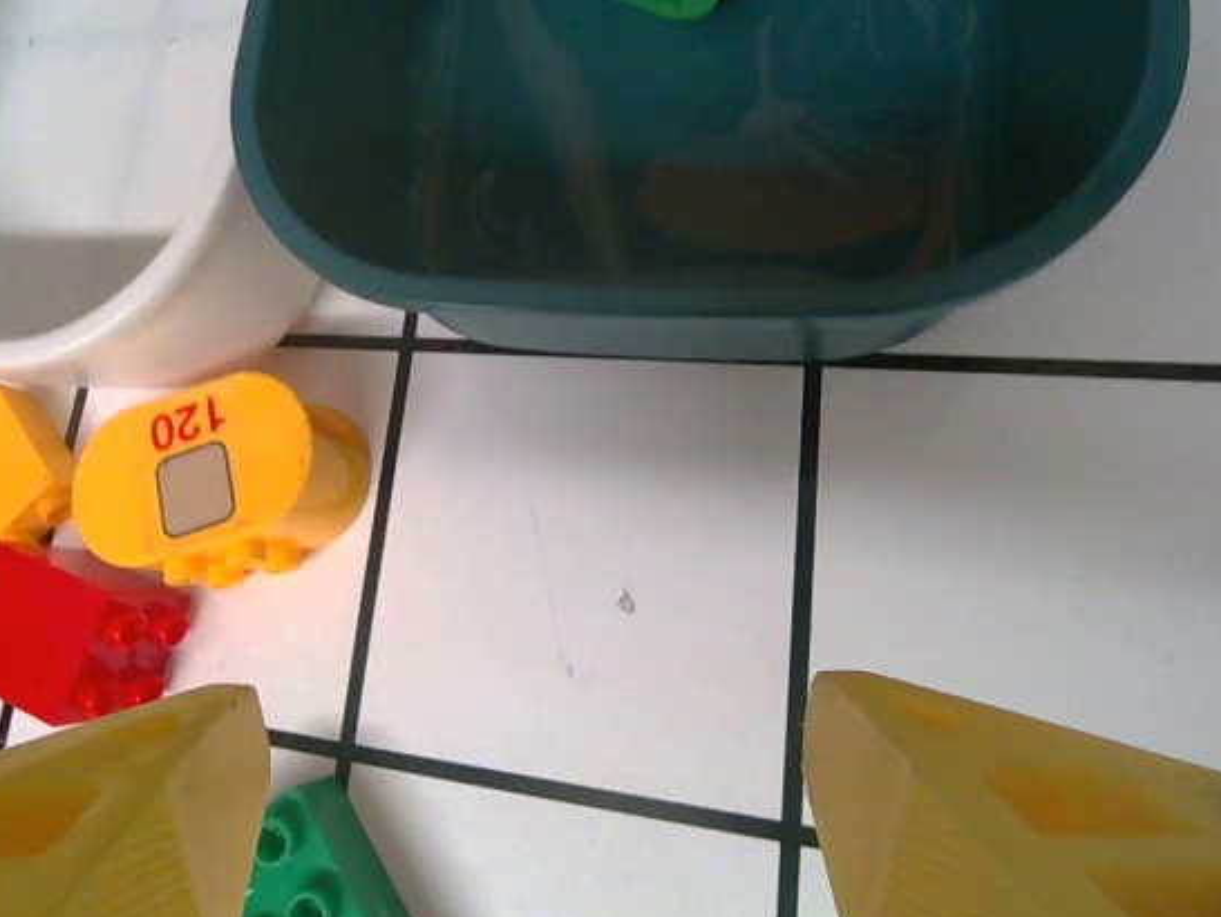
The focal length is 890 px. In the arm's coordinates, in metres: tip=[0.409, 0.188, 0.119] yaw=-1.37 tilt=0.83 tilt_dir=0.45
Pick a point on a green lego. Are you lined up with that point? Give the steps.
Green lego: at (320, 877)
Where the gripper would land if it went straight down: (661, 712)
Offset right in the picture ≈ -0.070 m
Offset up in the picture ≈ -0.032 m
Picture right, in the arm's axes = (cos(yaw), sin(yaw)) = (cos(-1.37), sin(-1.37)) = (0.199, -0.980)
Picture up, in the arm's axes = (-sin(yaw), cos(yaw)) = (0.980, 0.199)
Move = offset right × picture right + offset up × picture up = -0.070 × (0.199, -0.980) + (-0.032) × (0.980, 0.199) = (-0.045, 0.062) m
Goal = tip + move = (0.409, 0.188) + (-0.045, 0.062) = (0.364, 0.250) m
Distance to move = √((-0.045)² + 0.062²) = 0.077 m
Lined up (within 0.02 m)? 0.077 ≥ 0.02, so no
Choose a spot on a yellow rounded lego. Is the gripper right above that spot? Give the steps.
Yellow rounded lego: at (222, 479)
Where the gripper would land if it went straight down: (661, 712)
Offset right in the picture ≈ -0.090 m
Offset up in the picture ≈ 0.051 m
Picture right, in the arm's axes = (cos(yaw), sin(yaw)) = (cos(-1.37), sin(-1.37)) = (0.199, -0.980)
Picture up, in the arm's axes = (-sin(yaw), cos(yaw)) = (0.980, 0.199)
Move = offset right × picture right + offset up × picture up = -0.090 × (0.199, -0.980) + 0.051 × (0.980, 0.199) = (0.032, 0.098) m
Goal = tip + move = (0.409, 0.188) + (0.032, 0.098) = (0.441, 0.286) m
Distance to move = √(0.032² + 0.098²) = 0.103 m
Lined up (within 0.02 m)? 0.103 ≥ 0.02, so no
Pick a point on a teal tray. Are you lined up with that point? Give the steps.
Teal tray: at (926, 83)
Where the gripper would land if it went straight down: (661, 712)
Offset right in the picture ≈ 0.073 m
Offset up in the picture ≈ 0.137 m
Picture right, in the arm's axes = (cos(yaw), sin(yaw)) = (cos(-1.37), sin(-1.37)) = (0.199, -0.980)
Picture up, in the arm's axes = (-sin(yaw), cos(yaw)) = (0.980, 0.199)
Move = offset right × picture right + offset up × picture up = 0.073 × (0.199, -0.980) + 0.137 × (0.980, 0.199) = (0.149, -0.044) m
Goal = tip + move = (0.409, 0.188) + (0.149, -0.044) = (0.558, 0.144) m
Distance to move = √(0.149² + (-0.044)²) = 0.155 m
Lined up (within 0.02 m)? 0.155 ≥ 0.02, so no
